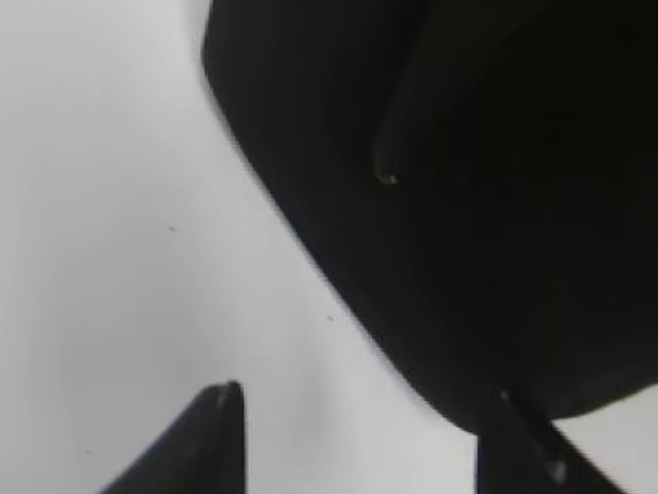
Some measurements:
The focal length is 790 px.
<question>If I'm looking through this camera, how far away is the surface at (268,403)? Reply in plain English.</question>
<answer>By my estimate, the surface at (268,403) is 10.4 inches from the camera.</answer>
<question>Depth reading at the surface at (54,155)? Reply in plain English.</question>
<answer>The z-distance from the camera to the surface at (54,155) is 10.8 inches.</answer>
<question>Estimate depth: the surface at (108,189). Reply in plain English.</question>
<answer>Seen from the camera, the surface at (108,189) lies at a depth of 10.7 inches.</answer>
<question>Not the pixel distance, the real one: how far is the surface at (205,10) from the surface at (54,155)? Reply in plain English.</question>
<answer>The distance of the surface at (205,10) from the surface at (54,155) is about 2.9 inches.</answer>
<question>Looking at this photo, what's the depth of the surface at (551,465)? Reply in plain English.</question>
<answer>The surface at (551,465) lies at roughly 3.6 inches from the camera.</answer>
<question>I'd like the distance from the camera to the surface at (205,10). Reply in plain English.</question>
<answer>The distance between the lens and the surface at (205,10) is 11.3 inches.</answer>
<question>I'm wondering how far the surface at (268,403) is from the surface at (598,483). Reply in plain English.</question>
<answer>In the real scene, the surface at (598,483) and the surface at (268,403) are separated by 7.2 inches, point to point.</answer>
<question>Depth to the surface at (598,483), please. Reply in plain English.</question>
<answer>In this image, the depth of the surface at (598,483) is roughly 3.5 inches.</answer>
